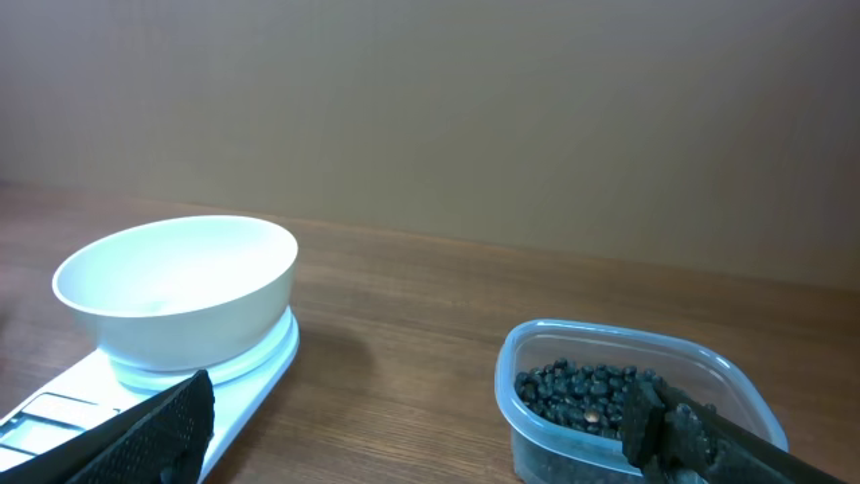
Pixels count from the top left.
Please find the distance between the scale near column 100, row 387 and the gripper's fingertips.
331 millimetres.
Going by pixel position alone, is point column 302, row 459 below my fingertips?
Yes.
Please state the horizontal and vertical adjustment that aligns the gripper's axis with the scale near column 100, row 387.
238 millimetres to the left, then 156 millimetres down.
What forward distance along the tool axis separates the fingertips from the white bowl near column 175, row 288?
266 millimetres.
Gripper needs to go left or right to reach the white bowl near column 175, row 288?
Left.
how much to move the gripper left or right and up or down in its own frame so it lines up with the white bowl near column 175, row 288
229 millimetres to the left, then 131 millimetres down.
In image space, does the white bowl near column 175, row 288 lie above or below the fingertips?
Above.
